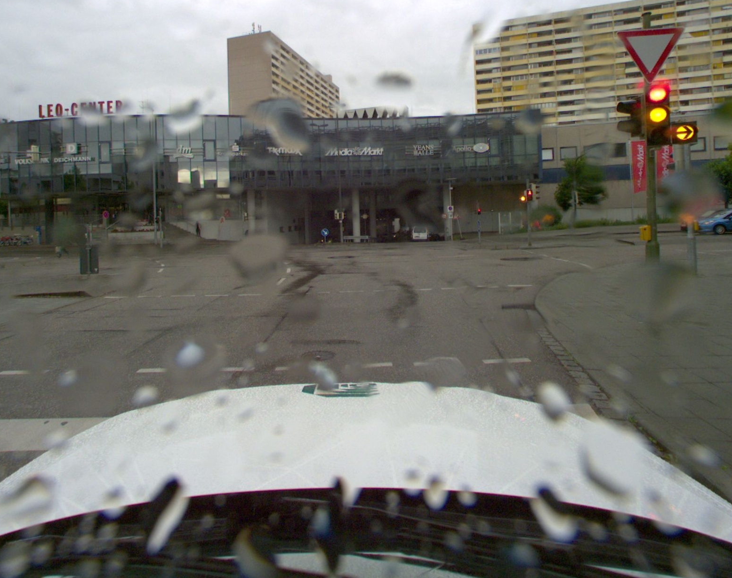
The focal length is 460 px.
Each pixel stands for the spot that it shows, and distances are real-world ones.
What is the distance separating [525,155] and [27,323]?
152ft

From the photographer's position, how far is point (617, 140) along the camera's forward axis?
49.8m

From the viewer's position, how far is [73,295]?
9213mm

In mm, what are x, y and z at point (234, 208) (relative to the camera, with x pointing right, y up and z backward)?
(-14174, 8475, -47343)

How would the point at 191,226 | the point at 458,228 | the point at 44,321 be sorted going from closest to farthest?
1. the point at 44,321
2. the point at 191,226
3. the point at 458,228

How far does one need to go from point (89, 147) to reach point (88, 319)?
3561 cm

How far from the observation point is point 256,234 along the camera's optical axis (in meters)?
46.7

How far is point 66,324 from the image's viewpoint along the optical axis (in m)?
6.77

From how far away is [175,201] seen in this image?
45671 millimetres

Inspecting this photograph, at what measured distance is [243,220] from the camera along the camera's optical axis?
157 ft

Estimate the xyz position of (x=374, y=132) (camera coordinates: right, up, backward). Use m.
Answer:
(0.80, 16.00, -45.55)

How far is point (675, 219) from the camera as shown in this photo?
41.4m

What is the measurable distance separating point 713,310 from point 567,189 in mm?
44277

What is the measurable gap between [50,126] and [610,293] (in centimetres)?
1079

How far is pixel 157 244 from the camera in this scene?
40.9 meters

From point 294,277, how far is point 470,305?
226 inches

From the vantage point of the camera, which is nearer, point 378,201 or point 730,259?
point 730,259

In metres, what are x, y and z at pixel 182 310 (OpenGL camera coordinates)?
(-3.20, -0.36, -7.90)

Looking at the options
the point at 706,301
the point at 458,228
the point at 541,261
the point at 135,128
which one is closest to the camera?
the point at 706,301

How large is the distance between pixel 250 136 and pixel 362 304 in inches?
1522

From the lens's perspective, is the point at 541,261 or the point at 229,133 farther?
the point at 229,133

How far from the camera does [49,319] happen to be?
714 centimetres

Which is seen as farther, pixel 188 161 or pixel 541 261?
pixel 188 161
